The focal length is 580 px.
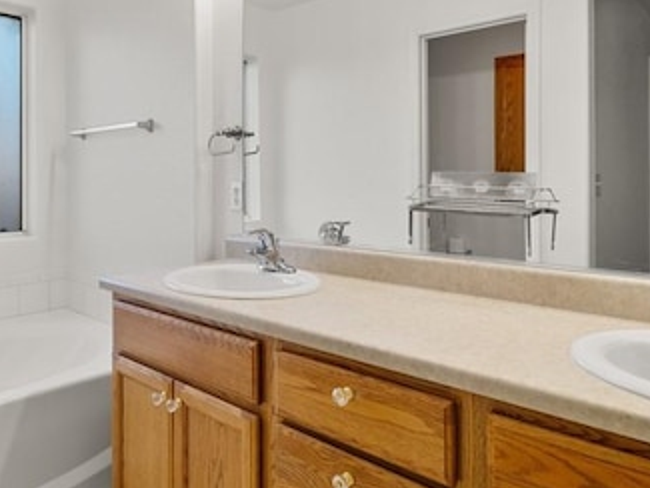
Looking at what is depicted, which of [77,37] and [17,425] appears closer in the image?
[17,425]

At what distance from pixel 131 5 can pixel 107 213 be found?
952 millimetres

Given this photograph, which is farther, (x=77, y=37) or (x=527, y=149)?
(x=77, y=37)

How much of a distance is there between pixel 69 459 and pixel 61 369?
616mm

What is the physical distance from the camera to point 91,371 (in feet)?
6.97

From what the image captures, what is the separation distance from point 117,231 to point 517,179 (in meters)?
1.76

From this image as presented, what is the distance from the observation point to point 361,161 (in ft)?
6.20

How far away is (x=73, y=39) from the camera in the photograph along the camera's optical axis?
2730mm

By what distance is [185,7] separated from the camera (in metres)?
2.15

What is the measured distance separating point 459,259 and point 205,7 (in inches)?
53.0

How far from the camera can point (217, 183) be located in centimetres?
226

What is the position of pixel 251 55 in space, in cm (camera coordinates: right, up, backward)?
(-29, 73, -215)

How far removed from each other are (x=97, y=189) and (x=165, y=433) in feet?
4.78

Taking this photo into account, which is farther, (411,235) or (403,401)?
(411,235)

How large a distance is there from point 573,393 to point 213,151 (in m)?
1.63

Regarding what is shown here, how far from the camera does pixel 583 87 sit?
147 centimetres

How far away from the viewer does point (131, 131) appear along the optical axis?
2447 mm

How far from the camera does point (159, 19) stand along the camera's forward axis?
89.1 inches

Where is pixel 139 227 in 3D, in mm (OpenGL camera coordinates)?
(-817, 76, -2455)

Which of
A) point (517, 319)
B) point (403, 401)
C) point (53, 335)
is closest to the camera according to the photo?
point (403, 401)

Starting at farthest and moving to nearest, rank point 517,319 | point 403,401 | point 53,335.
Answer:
point 53,335, point 517,319, point 403,401

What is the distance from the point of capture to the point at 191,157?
2188mm

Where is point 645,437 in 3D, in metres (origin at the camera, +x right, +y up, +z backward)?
(0.40, -0.24, -0.84)
